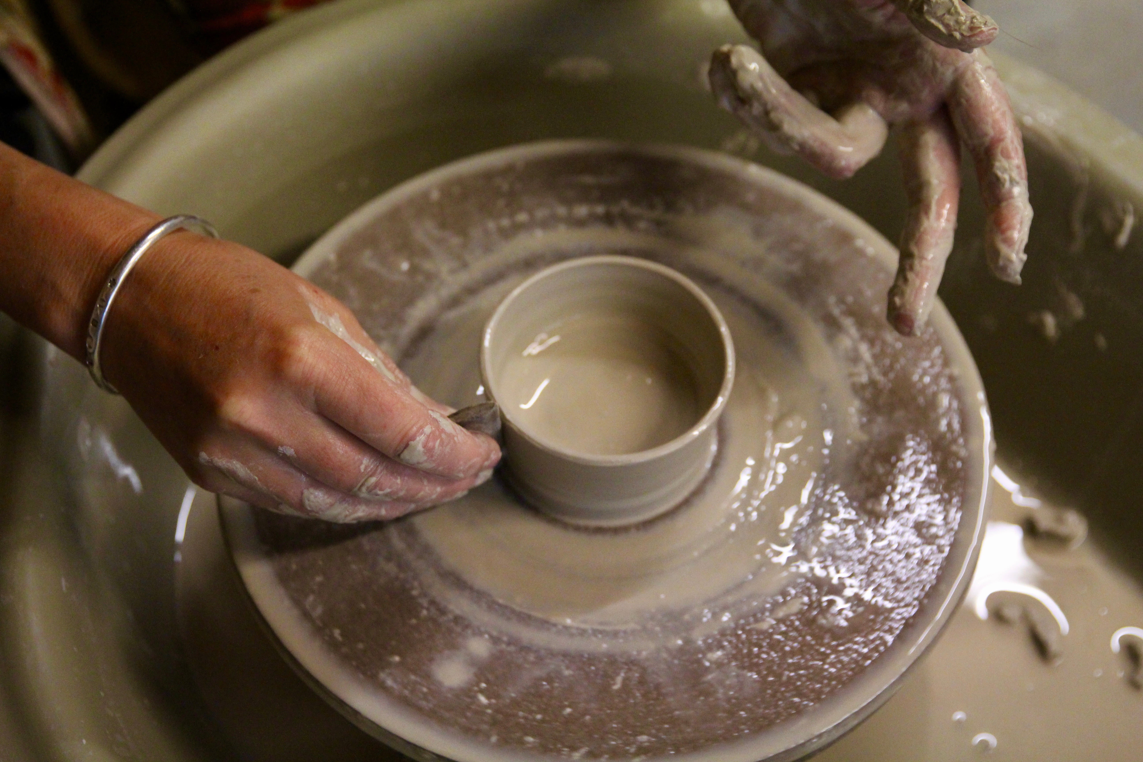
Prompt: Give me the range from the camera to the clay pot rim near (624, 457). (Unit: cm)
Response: 42

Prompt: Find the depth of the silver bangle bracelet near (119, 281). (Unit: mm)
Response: 415

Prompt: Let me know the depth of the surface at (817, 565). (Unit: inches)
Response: 17

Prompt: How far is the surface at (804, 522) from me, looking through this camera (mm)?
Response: 449

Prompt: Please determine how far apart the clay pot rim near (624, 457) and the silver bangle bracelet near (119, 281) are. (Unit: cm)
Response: 19

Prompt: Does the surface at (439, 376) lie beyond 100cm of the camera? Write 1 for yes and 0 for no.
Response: 0

